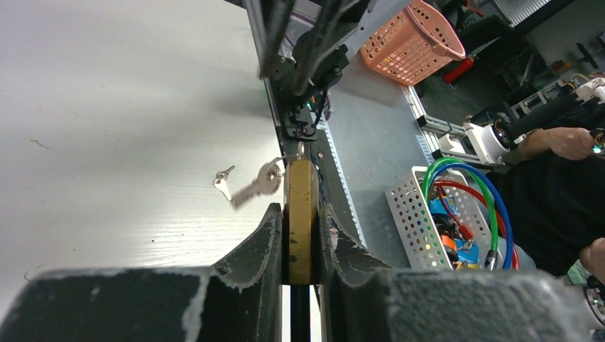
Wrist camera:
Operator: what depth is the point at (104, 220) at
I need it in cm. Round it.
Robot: Roughly 32 cm.
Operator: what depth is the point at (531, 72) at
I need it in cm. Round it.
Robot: Roughly 527 cm.
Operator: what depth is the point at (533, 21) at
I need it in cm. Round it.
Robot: Roughly 286 cm.
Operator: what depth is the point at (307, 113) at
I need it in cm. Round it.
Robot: Roughly 59 cm.
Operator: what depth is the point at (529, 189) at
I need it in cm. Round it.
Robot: Roughly 96 cm.
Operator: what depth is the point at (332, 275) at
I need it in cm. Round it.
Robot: Roughly 7 cm.
